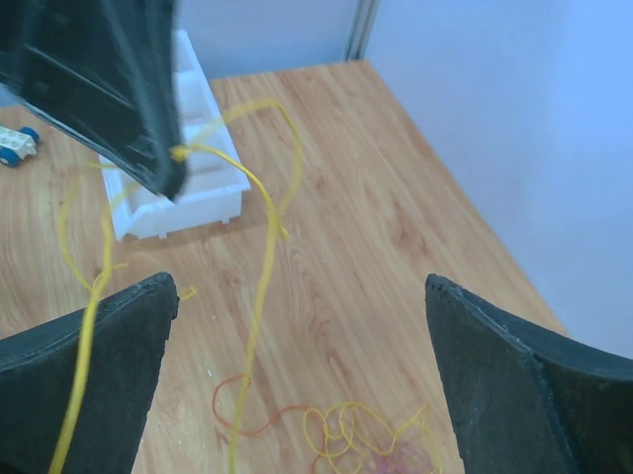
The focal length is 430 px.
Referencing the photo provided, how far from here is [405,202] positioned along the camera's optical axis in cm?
70.3

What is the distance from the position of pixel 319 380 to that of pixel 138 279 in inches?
10.54

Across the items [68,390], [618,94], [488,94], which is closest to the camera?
[68,390]

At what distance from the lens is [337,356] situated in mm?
543

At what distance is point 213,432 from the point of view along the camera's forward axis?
47.3 cm

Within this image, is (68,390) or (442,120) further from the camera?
(442,120)

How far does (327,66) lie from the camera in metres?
0.871

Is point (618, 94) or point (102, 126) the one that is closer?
point (102, 126)

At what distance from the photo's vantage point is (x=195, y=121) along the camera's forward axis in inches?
28.29

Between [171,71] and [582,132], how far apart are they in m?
0.524

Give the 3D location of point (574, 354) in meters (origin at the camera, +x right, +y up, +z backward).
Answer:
(0.047, -0.022, -0.077)

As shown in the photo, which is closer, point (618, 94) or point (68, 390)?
point (68, 390)

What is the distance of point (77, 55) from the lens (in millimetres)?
177

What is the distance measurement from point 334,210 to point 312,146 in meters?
0.139

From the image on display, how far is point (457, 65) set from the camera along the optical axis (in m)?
0.680

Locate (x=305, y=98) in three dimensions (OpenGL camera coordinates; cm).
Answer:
(-2.1, 26.4, -80.5)

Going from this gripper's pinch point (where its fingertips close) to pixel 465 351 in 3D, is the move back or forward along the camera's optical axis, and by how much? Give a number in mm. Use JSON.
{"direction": "back", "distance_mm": 38}

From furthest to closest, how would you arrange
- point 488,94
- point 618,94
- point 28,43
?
point 488,94
point 618,94
point 28,43

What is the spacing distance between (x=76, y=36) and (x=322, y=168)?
1.809 feet

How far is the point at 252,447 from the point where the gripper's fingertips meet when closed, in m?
0.394

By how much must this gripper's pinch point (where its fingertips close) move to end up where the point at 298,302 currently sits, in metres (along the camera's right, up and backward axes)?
(-0.019, -0.072, -0.426)

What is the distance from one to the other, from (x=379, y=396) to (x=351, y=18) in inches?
28.49

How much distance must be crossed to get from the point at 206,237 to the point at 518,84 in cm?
48.9

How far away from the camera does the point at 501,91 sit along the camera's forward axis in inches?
24.25

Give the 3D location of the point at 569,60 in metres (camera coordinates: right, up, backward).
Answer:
(0.310, 0.217, -0.514)

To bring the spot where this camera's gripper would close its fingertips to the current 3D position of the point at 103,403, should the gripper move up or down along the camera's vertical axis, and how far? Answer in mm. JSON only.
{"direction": "down", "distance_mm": 22}

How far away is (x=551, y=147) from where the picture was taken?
1.860 ft
